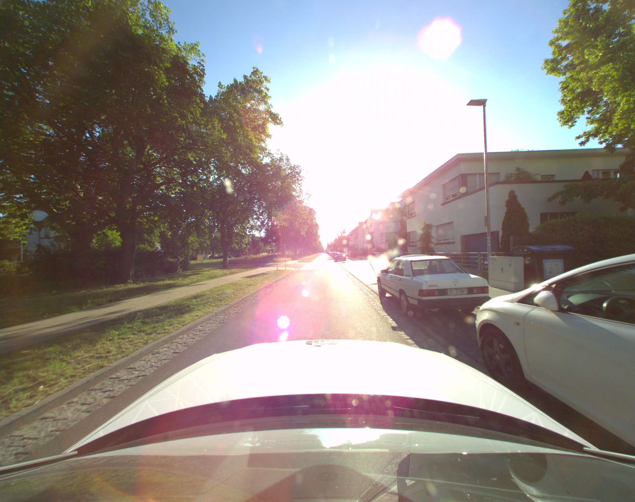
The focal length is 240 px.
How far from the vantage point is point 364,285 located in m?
11.1

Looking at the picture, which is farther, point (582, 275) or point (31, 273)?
point (31, 273)

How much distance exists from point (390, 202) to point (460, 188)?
24.4 m

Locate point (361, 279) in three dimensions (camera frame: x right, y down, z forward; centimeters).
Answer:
(218, 164, 1314)

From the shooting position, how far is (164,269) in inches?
622

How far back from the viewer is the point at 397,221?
3788 cm

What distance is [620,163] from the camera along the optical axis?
10501mm

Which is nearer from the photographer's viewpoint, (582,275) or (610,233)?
(582,275)

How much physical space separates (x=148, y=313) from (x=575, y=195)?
19.9 meters

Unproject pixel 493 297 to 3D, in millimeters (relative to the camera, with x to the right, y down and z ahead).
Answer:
(2100, 576, 2910)

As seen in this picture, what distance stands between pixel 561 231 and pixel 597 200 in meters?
8.30

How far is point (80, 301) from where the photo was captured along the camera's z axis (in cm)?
692

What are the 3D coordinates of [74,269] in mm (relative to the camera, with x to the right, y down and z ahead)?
(-10205, 805, 9779)

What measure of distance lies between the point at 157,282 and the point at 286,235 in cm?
3997

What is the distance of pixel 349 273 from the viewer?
683 inches

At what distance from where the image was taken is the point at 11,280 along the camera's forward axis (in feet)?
24.8

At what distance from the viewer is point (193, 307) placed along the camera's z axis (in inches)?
269

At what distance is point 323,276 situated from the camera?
15677 millimetres

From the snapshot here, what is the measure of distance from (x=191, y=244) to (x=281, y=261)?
2714 centimetres

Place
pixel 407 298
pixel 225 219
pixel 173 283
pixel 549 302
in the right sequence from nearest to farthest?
1. pixel 549 302
2. pixel 407 298
3. pixel 173 283
4. pixel 225 219

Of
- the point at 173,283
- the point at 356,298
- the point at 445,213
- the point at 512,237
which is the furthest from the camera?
the point at 445,213

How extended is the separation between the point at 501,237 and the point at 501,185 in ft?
17.5

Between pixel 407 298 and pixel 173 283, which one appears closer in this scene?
pixel 407 298
